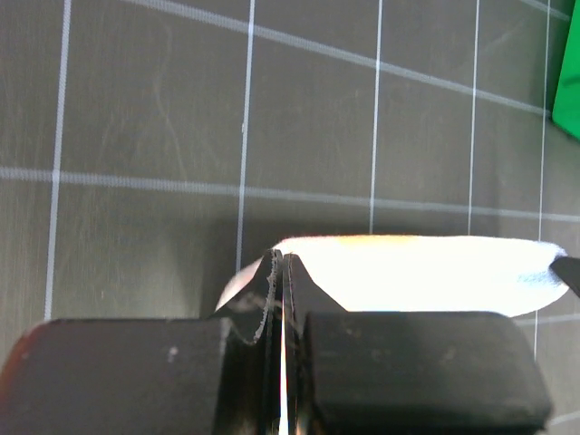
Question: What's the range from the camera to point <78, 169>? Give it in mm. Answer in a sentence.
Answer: I'd say 194 mm.

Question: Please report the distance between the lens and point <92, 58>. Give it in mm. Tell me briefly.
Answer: Approximately 197 mm.

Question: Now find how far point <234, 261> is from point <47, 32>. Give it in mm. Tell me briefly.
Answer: approx 164 mm

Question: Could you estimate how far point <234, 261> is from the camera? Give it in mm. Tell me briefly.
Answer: 231 mm or so.

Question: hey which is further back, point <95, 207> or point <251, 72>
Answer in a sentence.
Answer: Point <251, 72> is more distant.

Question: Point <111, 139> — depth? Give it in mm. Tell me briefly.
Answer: Somewhere near 201 mm.

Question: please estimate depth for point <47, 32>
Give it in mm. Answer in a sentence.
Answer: I'd estimate 188 mm.

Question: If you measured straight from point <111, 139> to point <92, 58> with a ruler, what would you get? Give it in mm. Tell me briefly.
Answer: Roughly 46 mm.

